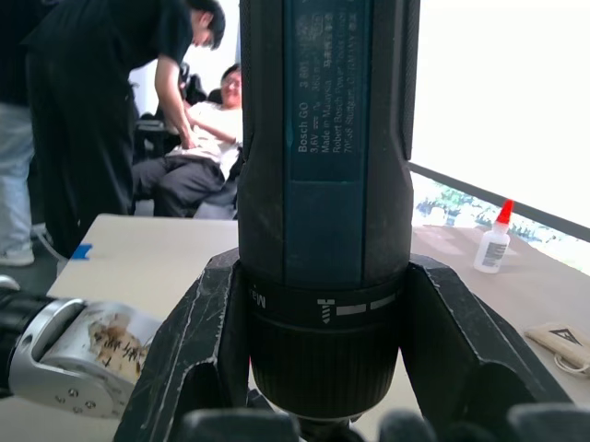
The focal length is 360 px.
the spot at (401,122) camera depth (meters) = 0.068
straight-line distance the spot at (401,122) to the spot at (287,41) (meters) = 0.026
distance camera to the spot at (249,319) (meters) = 0.083
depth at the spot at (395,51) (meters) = 0.064
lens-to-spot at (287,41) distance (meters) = 0.063
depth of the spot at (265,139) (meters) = 0.068
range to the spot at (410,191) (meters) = 0.073
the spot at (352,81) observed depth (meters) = 0.063
